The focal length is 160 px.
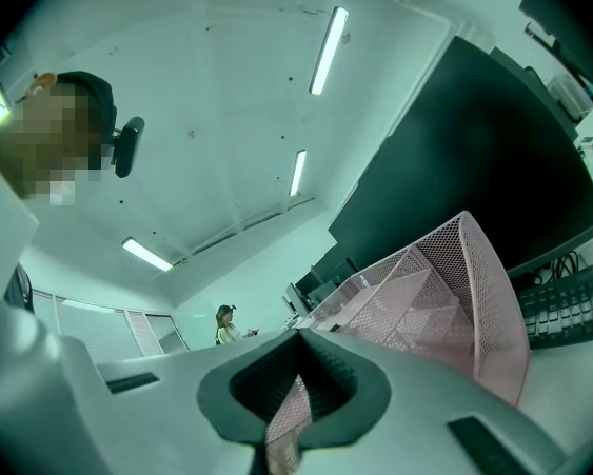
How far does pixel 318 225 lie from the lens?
4.251 metres

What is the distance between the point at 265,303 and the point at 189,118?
338.1 cm

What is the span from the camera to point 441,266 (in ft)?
0.573

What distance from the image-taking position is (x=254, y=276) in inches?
133.45

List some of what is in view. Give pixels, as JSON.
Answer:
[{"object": "dark monitor", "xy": [491, 162]}]

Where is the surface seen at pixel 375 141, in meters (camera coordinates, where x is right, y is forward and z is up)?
(1.461, 2.548, 1.816)

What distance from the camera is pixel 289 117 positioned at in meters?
2.386

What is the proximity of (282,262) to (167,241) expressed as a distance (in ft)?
8.207

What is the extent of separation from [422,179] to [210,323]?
371.9 cm

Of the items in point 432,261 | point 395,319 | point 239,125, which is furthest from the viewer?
point 239,125

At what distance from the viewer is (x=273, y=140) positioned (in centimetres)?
263.6

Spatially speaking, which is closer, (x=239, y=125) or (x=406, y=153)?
(x=406, y=153)

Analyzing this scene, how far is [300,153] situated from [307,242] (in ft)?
6.975

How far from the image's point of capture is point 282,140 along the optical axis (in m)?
2.750

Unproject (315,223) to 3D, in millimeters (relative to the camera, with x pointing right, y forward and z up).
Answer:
(513, 4273, 373)

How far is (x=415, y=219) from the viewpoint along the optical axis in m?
0.240

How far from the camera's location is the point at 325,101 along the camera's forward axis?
2.375m

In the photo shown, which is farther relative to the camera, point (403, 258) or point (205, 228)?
point (205, 228)
